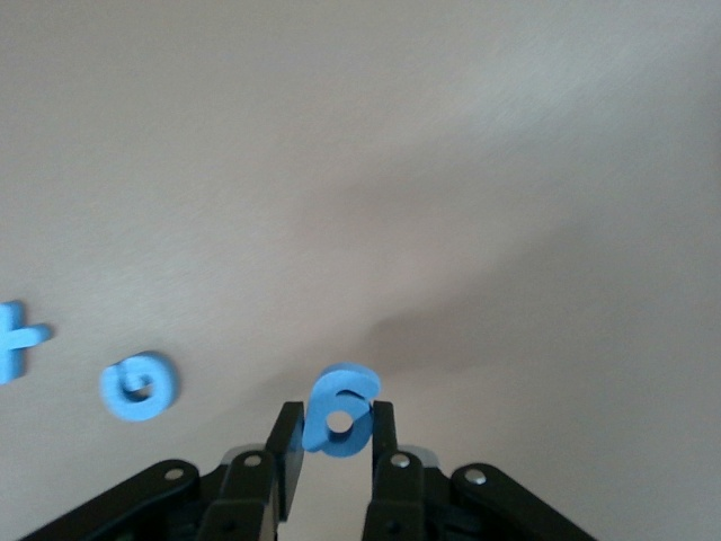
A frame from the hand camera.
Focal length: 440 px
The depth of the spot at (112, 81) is 0.20m.
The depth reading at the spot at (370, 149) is 0.21m.
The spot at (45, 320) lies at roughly 0.21m from the camera.
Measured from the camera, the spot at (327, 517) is 0.22m away.
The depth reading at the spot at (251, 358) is 0.21m.
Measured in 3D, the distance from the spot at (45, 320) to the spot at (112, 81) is 0.12m.
